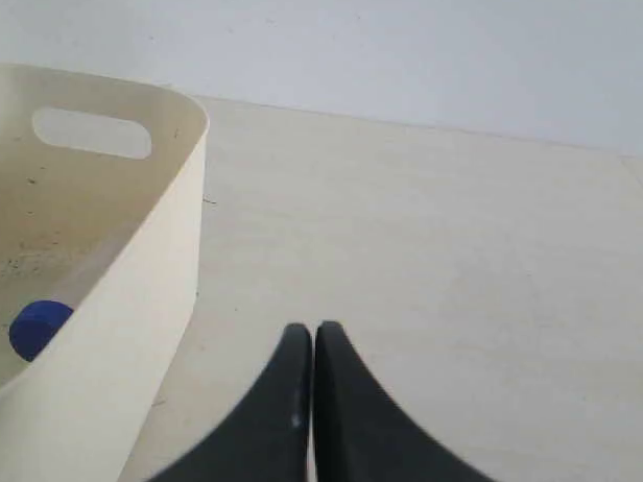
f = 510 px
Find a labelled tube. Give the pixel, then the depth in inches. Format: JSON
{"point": null, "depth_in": null}
